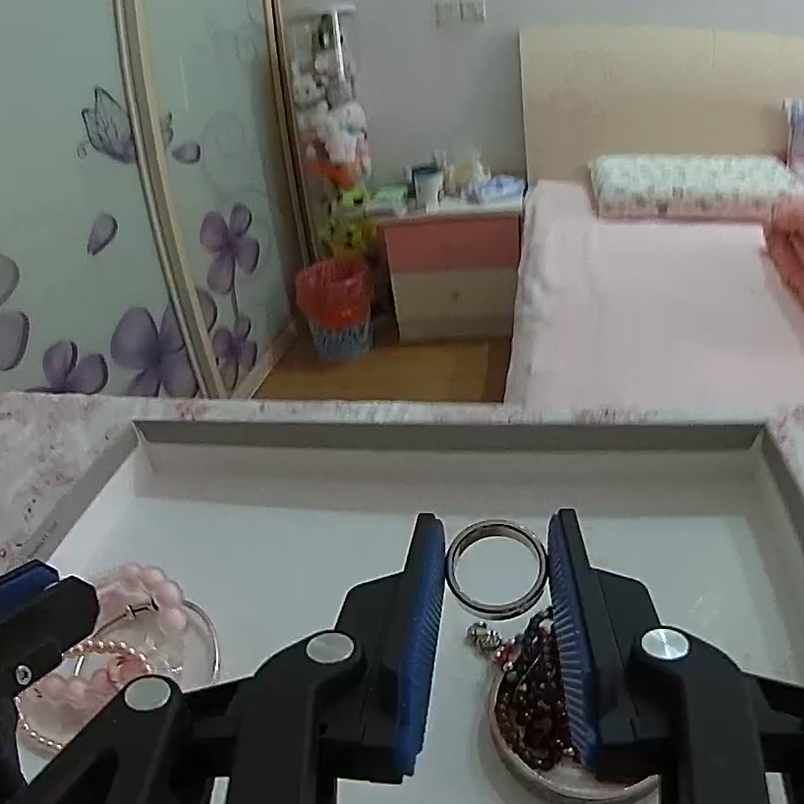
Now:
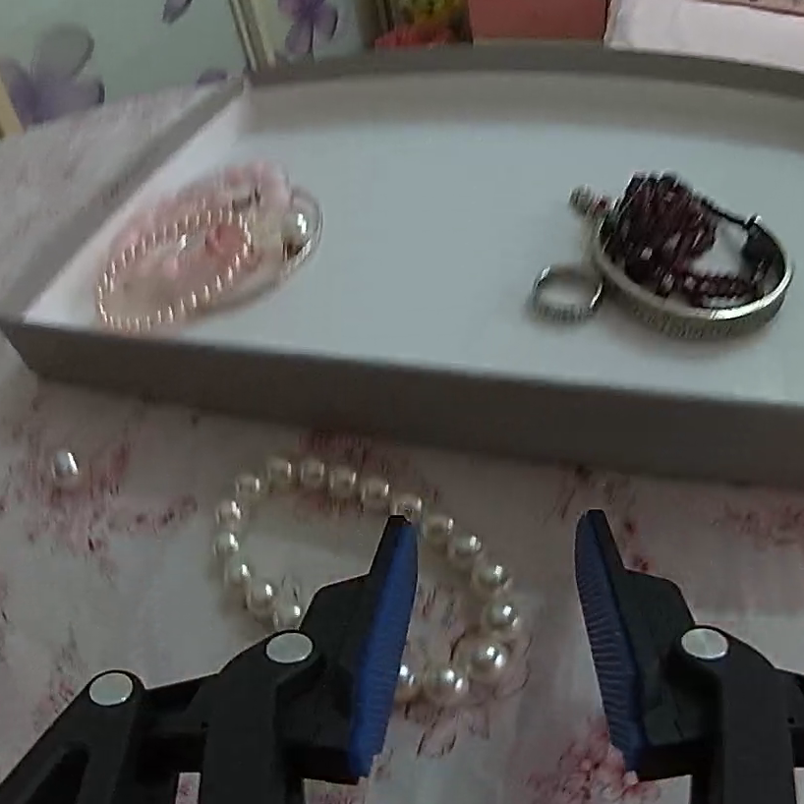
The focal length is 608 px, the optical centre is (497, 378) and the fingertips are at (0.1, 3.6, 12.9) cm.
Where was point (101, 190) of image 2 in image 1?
[9, 537]
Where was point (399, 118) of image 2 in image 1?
[293, 492]
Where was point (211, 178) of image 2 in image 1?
[111, 575]
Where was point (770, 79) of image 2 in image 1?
[681, 436]
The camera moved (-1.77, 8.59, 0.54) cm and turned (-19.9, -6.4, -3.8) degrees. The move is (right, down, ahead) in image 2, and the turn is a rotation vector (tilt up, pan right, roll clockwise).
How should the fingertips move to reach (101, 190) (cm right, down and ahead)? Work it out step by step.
Match in image 1: (9, 537)
Lens distortion: too large to triangulate
Depth by eye ≈ 22.4 cm
Right of the camera ≈ -18.1 cm
Down from the camera ≈ -8.6 cm
Offset = (right, down, depth) − fingertips = (-18.1, -8.6, 22.4) − (0.1, 3.6, 12.9) = (-18.2, -12.2, 9.5) cm
Between the fingers? no
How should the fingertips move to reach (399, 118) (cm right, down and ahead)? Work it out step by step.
Match in image 1: (293, 492)
Lens distortion: too large to triangulate
Depth by eye ≈ 29.3 cm
Right of the camera ≈ -5.1 cm
Down from the camera ≈ -13.5 cm
Offset = (right, down, depth) − fingertips = (-5.1, -13.5, 29.3) − (0.1, 3.6, 12.9) = (-5.2, -17.1, 16.4) cm
Between the fingers? no
